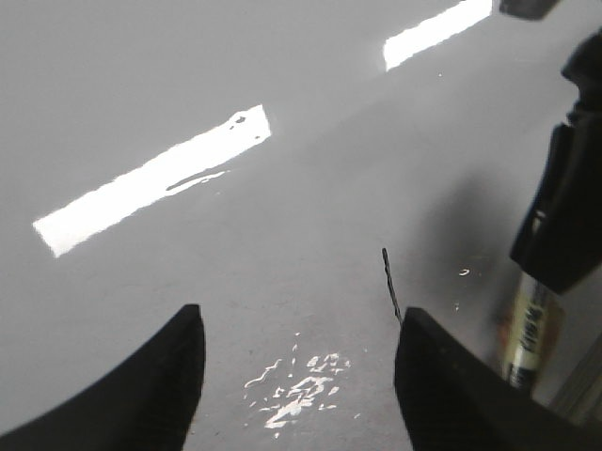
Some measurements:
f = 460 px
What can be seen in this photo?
There are bright white patches on a grey background, a thin dark stick-like thing, dark blurry gripper parts at the bottom, and a black object with a tan and white part on the right.
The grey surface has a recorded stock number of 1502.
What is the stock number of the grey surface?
The grey surface's stock number is 1502.
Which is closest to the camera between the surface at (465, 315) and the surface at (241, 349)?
the surface at (241, 349)
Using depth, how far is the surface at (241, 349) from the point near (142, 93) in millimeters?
153 mm
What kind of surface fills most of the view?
A plain grey surface
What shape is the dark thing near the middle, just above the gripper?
It is thin, straight and stick-like.
